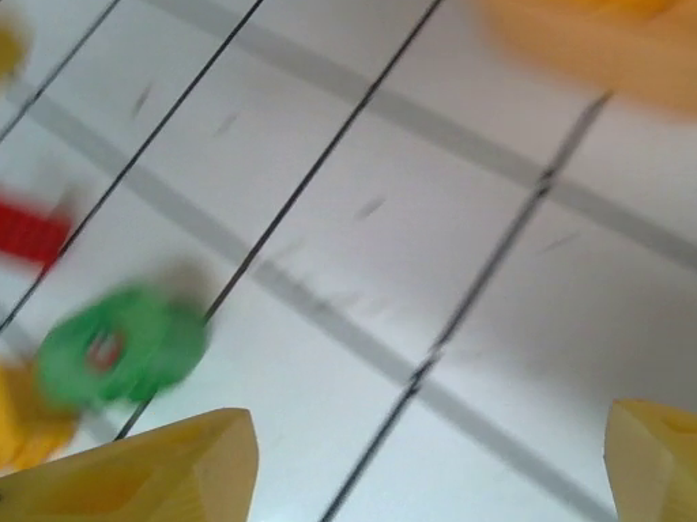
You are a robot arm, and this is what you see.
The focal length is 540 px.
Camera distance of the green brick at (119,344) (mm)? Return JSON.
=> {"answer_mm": 223}
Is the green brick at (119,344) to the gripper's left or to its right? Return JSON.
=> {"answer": "left"}
